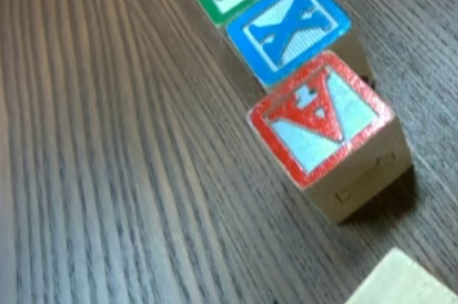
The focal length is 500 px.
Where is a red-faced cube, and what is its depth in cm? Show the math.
Position in the image: (323, 120)
Endpoints: (287, 77), (378, 191)
Span in pixels = √((378 - 287)² + (191 - 77)²) = 146 px
True span ≈ 4.0 cm
Distance from the camera = focal length · true span / span in pixels = 500 · 4.0 / 146 = 13.7 cm
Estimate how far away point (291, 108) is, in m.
0.13
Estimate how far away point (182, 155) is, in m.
0.17
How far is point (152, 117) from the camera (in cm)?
18.8
